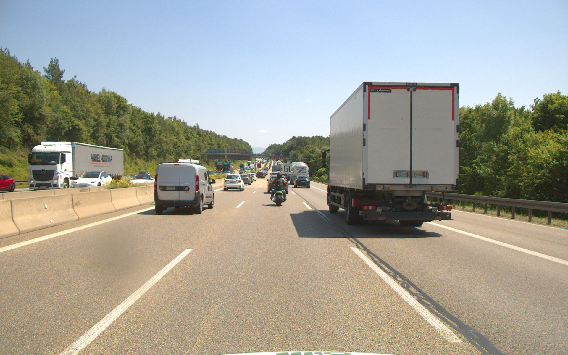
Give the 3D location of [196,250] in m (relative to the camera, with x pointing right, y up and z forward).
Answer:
(-1.87, -1.46, 9.69)

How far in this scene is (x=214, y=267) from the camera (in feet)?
25.9

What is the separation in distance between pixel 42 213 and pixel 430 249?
10172 mm

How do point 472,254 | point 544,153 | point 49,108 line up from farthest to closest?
point 49,108 > point 544,153 > point 472,254

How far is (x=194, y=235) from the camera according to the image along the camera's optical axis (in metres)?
12.0

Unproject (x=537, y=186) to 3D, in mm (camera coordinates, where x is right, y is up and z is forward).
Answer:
(16487, -767, 31619)

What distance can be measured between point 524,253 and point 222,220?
9.26 m

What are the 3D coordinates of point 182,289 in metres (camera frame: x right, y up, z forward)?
(-1.44, -1.48, 6.46)

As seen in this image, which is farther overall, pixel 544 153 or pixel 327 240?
pixel 544 153

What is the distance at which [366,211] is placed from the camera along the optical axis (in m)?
13.2

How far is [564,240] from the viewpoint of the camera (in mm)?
11843

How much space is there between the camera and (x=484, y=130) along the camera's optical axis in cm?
3679

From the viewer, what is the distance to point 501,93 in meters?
37.3

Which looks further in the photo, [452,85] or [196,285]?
[452,85]

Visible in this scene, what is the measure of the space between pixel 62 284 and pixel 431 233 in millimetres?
9567

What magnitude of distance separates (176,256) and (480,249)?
6.38 metres

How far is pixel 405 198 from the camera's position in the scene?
13757mm

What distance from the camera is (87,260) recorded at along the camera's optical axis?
328 inches

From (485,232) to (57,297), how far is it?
11.5m

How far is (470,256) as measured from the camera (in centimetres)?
940

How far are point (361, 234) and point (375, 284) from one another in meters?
6.12

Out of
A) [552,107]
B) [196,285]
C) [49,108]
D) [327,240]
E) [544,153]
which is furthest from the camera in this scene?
[49,108]

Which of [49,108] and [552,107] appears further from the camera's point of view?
[49,108]
